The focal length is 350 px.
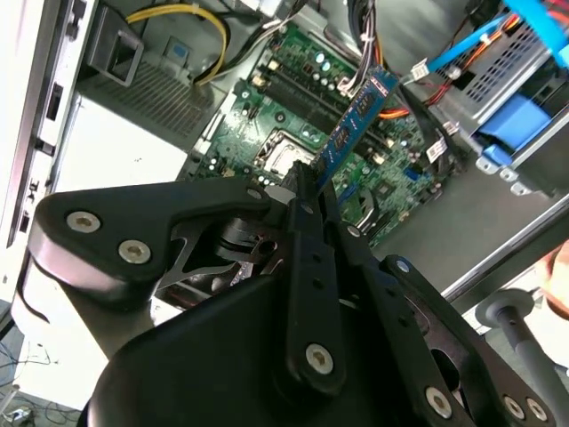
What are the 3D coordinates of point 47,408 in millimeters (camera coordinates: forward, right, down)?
(2287, -1549, 1300)

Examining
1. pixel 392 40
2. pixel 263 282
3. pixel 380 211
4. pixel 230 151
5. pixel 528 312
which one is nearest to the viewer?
pixel 263 282

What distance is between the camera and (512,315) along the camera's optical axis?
1.655 ft

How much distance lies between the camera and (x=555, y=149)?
0.258 m

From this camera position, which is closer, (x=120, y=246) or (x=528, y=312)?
(x=120, y=246)

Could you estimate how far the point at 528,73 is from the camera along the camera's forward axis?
0.216 m

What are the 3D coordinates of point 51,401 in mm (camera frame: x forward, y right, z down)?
(2236, -1492, 1226)

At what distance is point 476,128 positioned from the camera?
238 mm

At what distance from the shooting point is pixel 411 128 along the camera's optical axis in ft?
1.218

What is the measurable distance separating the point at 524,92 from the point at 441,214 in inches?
7.00

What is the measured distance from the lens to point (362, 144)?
0.378 m

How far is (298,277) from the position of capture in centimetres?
8.5

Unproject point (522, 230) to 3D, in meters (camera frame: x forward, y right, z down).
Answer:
(0.259, 0.177, 0.015)

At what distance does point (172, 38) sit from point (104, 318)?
34.6 cm

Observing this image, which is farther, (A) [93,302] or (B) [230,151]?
(B) [230,151]

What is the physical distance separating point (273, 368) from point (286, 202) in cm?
7.4

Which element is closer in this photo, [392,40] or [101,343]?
[101,343]

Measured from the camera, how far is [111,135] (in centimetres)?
24.1

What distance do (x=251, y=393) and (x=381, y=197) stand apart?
38.0 centimetres

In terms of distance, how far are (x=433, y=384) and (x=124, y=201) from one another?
0.080m

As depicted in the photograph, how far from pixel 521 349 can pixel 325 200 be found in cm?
48.6

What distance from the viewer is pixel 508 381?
0.088m

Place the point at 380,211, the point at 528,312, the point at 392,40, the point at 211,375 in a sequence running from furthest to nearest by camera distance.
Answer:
the point at 528,312, the point at 380,211, the point at 392,40, the point at 211,375
